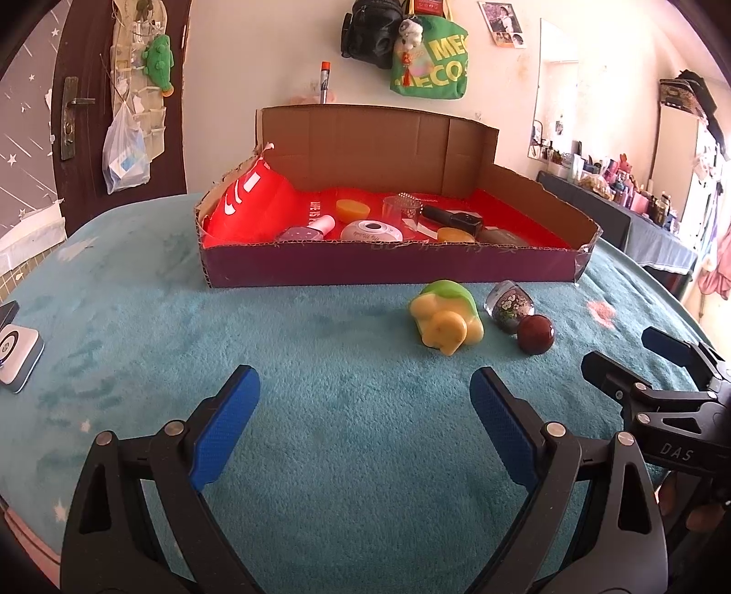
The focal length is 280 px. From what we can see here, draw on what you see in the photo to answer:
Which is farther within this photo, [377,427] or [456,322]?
[456,322]

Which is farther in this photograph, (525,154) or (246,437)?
(525,154)

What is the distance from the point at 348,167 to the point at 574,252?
326 mm

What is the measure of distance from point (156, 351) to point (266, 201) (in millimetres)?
216

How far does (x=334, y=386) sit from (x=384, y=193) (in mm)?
347

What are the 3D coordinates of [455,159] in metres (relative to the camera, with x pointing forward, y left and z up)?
(0.403, -0.149, 0.214)

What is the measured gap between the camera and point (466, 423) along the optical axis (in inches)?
4.70

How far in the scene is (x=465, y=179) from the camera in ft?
1.392

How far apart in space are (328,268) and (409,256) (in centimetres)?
5.7

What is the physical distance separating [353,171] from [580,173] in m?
1.439

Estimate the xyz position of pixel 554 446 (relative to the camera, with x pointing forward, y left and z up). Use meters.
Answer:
(0.057, -0.054, -0.044)

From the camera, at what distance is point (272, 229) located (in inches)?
10.34

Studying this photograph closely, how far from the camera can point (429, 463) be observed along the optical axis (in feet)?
0.336

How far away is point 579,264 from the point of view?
225 millimetres

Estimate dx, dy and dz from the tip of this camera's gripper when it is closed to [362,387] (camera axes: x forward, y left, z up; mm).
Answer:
(6, 0, -13)

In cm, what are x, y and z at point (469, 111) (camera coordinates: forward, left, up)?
(105.8, -49.8, 84.2)

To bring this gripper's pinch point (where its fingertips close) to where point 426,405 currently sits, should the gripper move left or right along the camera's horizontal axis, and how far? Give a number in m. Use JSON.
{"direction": "right", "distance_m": 0.032}

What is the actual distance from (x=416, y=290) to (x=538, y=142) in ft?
4.932

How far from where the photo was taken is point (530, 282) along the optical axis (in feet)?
0.782

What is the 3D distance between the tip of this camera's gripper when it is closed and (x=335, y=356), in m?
0.026

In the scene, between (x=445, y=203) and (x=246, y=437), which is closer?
(x=246, y=437)

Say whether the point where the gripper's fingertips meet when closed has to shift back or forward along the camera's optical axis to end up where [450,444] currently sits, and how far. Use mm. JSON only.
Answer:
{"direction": "back", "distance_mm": 21}

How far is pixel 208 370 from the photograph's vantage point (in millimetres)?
133

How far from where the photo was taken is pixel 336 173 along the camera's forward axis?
398mm

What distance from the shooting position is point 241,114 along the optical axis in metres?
1.013

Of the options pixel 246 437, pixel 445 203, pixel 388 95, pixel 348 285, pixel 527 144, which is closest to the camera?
pixel 246 437

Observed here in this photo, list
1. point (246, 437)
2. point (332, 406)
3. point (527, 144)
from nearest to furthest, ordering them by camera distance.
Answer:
point (246, 437) → point (332, 406) → point (527, 144)
